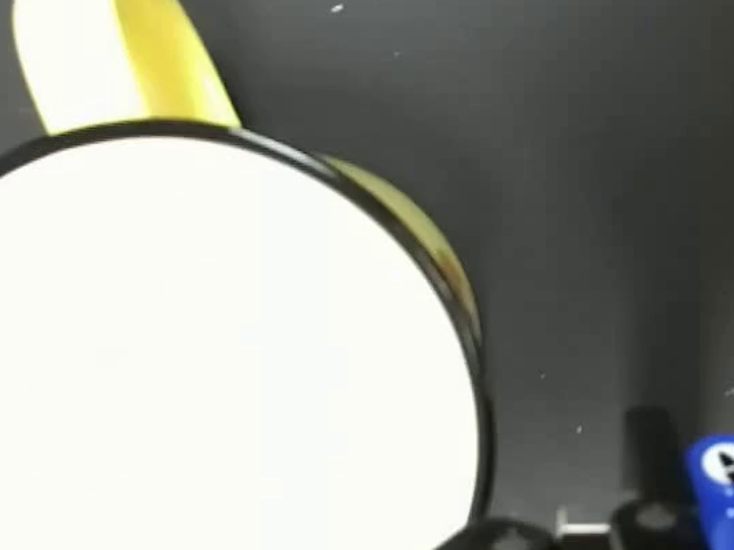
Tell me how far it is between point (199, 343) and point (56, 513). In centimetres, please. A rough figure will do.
4 cm.
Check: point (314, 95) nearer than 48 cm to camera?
Yes.
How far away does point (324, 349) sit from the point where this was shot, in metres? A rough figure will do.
0.16 m.
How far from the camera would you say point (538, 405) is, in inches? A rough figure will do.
9 in.
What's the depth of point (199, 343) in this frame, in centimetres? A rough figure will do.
16 cm.
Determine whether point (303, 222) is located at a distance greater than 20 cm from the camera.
No.
